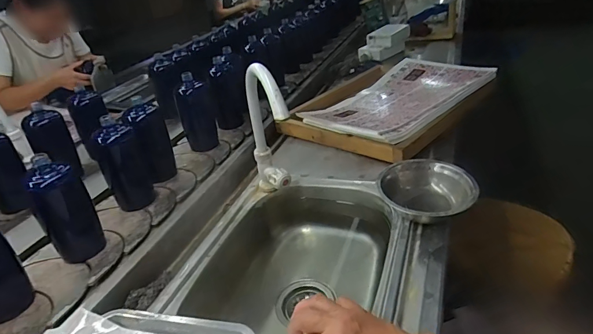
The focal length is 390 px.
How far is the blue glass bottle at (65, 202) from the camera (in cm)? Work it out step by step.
Endpoints: (37, 154), (90, 259)
Actual span ≈ 19.7 cm
Span in pixels = √((90 - 37)² + (259 - 154)²) = 118 px
Distance from the camera = focal length · actual span / span in pixels = 390 · 19.7 / 118 = 65.1 cm
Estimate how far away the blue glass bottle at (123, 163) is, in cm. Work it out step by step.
Endpoints: (103, 116), (141, 209)
Actual span ≈ 19.9 cm
Span in pixels = √((141 - 103)² + (209 - 116)²) = 100 px
Distance from the camera = focal length · actual span / span in pixels = 390 · 19.9 / 100 = 77.6 cm
